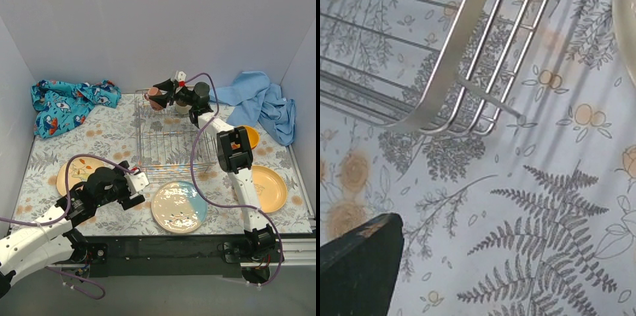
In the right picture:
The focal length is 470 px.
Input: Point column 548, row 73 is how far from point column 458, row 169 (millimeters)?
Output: 88 mm.
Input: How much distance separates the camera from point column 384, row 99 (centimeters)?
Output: 36.6 cm.
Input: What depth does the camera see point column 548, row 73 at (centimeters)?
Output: 30.2 cm.
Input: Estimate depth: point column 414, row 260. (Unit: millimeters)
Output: 332 mm.
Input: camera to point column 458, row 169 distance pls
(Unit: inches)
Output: 12.8 in.
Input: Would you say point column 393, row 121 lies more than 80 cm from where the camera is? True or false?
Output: False.
